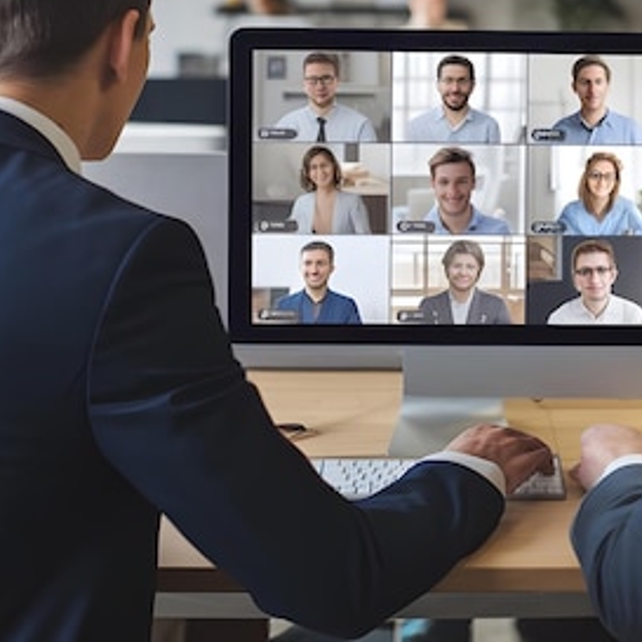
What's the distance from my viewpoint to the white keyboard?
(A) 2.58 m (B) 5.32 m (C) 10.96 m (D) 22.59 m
A

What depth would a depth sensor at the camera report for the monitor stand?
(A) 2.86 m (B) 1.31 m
A

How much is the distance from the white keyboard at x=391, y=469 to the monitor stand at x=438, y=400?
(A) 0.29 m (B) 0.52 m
A

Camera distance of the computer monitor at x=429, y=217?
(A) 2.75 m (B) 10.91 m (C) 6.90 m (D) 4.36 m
A

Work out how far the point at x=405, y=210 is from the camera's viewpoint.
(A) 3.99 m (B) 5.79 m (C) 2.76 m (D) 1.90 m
C

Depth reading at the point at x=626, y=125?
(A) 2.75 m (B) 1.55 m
A

